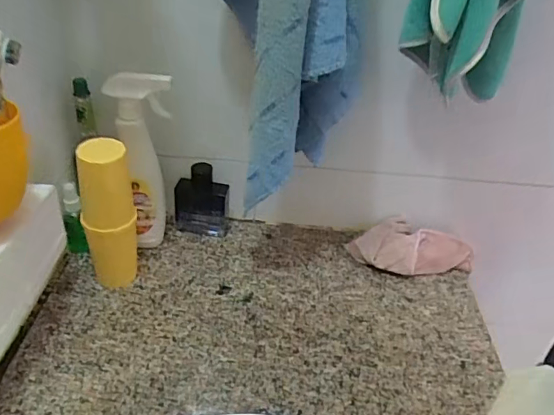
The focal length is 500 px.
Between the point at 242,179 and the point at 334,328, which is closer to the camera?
the point at 334,328

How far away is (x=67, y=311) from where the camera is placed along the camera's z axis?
2.147ft

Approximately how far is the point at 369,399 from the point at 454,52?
0.406 m

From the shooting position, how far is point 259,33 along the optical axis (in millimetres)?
570

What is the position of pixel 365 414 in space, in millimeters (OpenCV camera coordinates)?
(98, 232, 573)

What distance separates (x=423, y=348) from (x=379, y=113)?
1.072 feet

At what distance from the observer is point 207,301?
2.269ft

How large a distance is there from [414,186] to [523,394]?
496mm

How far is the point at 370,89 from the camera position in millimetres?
688

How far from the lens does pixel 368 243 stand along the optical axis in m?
0.794

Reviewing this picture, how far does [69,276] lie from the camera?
71.3 centimetres

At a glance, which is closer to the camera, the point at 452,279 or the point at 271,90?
the point at 271,90

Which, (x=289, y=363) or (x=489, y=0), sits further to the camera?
(x=289, y=363)

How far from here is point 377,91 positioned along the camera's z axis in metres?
0.703

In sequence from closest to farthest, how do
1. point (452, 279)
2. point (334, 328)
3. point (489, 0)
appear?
point (489, 0) < point (334, 328) < point (452, 279)

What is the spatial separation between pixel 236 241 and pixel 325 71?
332 mm

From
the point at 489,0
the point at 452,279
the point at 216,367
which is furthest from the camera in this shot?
the point at 452,279

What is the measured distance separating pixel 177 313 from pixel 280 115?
0.974 ft

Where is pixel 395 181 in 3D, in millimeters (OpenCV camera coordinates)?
(185, -41, 808)

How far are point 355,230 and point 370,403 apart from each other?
0.337 meters

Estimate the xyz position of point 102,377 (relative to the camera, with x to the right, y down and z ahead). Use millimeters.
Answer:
(-205, 200, 579)

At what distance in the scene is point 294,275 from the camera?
75.2 cm

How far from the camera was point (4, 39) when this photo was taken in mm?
482
